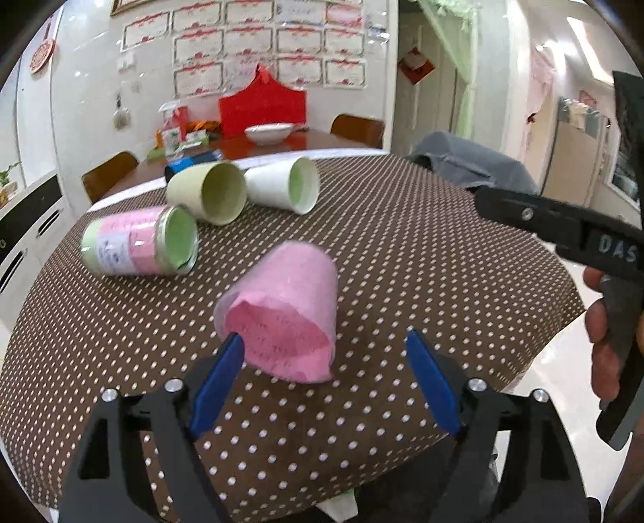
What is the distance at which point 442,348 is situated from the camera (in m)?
0.164

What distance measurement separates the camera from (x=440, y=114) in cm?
184.9

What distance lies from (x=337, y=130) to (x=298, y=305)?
1298 millimetres

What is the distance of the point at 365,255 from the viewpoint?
0.255m

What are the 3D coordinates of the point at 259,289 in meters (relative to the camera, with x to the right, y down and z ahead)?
(-0.030, 0.010, 0.114)

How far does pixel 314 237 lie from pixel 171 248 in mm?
153

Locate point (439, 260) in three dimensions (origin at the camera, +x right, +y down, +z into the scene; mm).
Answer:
(127, -9, 251)

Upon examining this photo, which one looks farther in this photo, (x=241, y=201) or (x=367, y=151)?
(x=367, y=151)

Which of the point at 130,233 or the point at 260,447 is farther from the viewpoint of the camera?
the point at 130,233

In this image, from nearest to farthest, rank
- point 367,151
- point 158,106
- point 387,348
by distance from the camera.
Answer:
point 387,348, point 367,151, point 158,106

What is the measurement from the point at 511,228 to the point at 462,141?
1.712ft

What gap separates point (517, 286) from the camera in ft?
0.709

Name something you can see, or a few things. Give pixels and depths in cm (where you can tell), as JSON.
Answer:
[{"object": "pink paper-lined clear cup", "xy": [283, 314]}, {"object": "brown dotted tablecloth", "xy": [402, 257], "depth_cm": 25.4}, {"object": "pink-labelled jar", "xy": [141, 241], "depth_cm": 17.6}, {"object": "white cup", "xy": [283, 185], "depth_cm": 27.7}, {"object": "beige cup", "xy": [207, 193], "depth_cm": 29.5}]

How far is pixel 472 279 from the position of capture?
8.92 inches

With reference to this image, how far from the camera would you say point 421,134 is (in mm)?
2122

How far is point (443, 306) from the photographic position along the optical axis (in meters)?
0.197

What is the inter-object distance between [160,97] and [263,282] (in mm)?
1392

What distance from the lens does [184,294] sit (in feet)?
0.656
